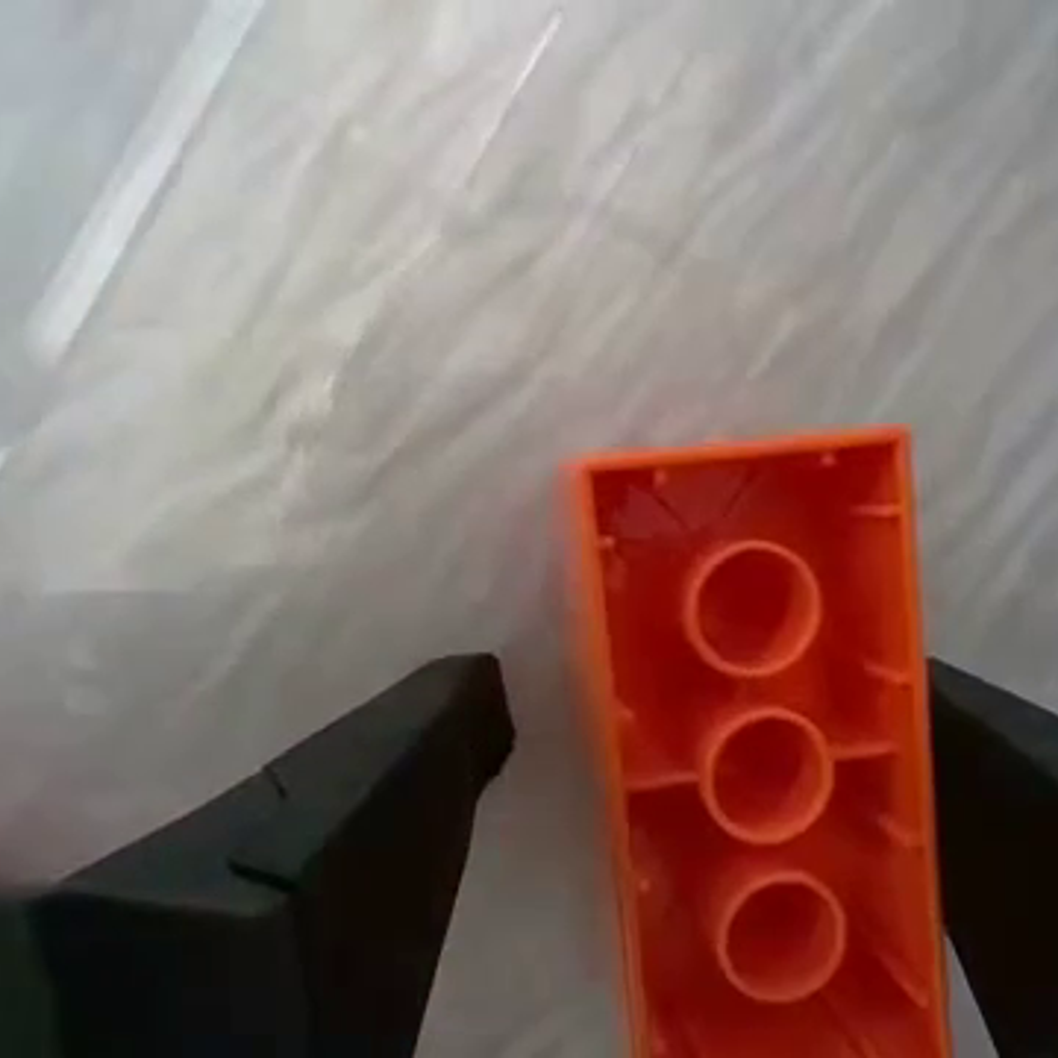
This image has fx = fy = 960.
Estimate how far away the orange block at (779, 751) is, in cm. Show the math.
Physical span ≈ 2.8 cm
Edge pixels: (599, 765), (927, 741)
Span in pixels = sqrt((927 - 599)^2 + (765 - 741)^2) = 329 px
Distance from the camera = focal length * physical span / span in pixels = 960 * 2.8 / 329 = 8.2 cm
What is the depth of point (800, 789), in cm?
8.2
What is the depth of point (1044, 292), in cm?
10.6
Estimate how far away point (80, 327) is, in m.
0.094
